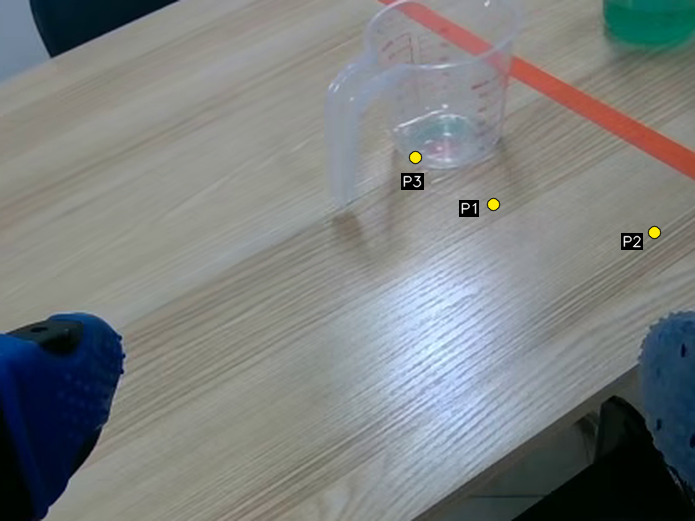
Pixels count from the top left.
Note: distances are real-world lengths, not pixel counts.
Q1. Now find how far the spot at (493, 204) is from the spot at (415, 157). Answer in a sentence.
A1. The spot at (493, 204) lies at a distance from the spot at (415, 157) of about 6.5 cm.

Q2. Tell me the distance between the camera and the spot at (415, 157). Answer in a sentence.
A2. The range from the camera to the spot at (415, 157) is 44.9 cm.

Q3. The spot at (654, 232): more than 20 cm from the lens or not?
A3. yes

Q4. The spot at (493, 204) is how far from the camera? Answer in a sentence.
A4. The z-distance from the camera to the spot at (493, 204) is 41.9 cm.

